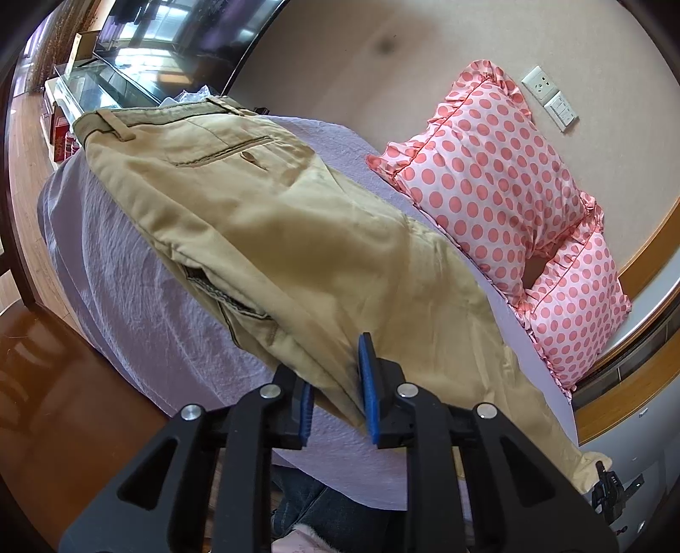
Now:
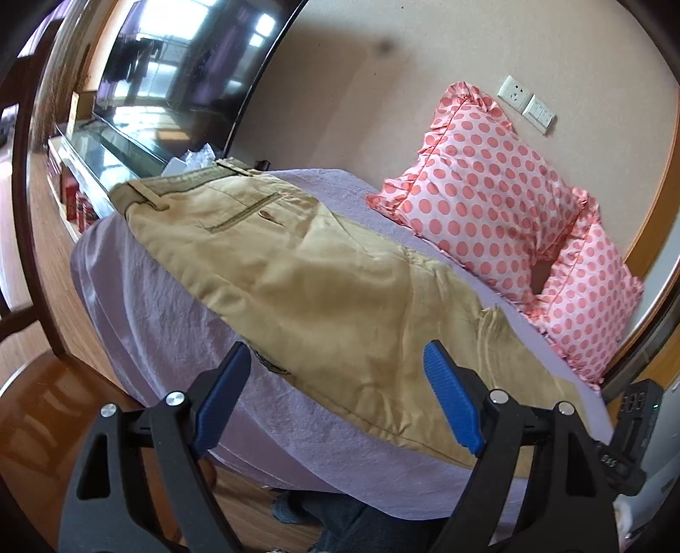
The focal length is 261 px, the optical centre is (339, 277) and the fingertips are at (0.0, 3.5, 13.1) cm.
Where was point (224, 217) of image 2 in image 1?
[198, 154]
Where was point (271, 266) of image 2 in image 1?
[245, 208]
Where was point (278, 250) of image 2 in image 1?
[257, 193]
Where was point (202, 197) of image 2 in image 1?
[179, 131]
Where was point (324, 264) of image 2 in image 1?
[313, 214]
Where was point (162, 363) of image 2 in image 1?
[118, 324]
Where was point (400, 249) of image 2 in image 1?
[400, 214]
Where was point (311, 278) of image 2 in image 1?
[295, 229]
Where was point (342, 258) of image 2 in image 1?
[335, 211]
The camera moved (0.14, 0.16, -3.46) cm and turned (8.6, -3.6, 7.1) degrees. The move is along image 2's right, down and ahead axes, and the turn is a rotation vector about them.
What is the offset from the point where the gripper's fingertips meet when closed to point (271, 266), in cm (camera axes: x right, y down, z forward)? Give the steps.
Match in image 1: (245, 208)
Lens distortion: too large to triangulate
Depth by eye ≈ 15.7 cm
Right of the camera = (x − centre x) × depth ÷ focal length = (271 − 339) × 15.7 ÷ 261 = -4.1 cm
Down from the camera = (y − centre y) × depth ÷ focal length = (266 − 277) × 15.7 ÷ 261 = -0.7 cm
From the fingertips = (right, down, depth) − fingertips = (-4.1, -0.7, 15.7) − (0.0, 3.5, 13.1) = (-4.1, -4.2, 2.6) cm
Would closing now pinch that exact spot? no
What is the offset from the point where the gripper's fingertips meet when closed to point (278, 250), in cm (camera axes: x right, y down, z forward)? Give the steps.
Match in image 1: (257, 193)
Lens distortion: small
Corrected for the turn = (257, 193) rotated by (-8.6, 3.6, -7.1) degrees = (270, 245)
Parallax in x = 270 − 278 = -8 px, too small to triangulate
Depth by eye ≈ 17.5 cm
Right of the camera = (x − centre x) × depth ÷ focal length = (278 − 339) × 17.5 ÷ 261 = -4.1 cm
Down from the camera = (y − centre y) × depth ÷ focal length = (250 − 277) × 17.5 ÷ 261 = -1.8 cm
From the fingertips = (right, down, depth) − fingertips = (-4.1, -1.8, 17.5) − (0.0, 3.5, 13.1) = (-4.1, -5.3, 4.4) cm
Would closing now pinch that exact spot? no
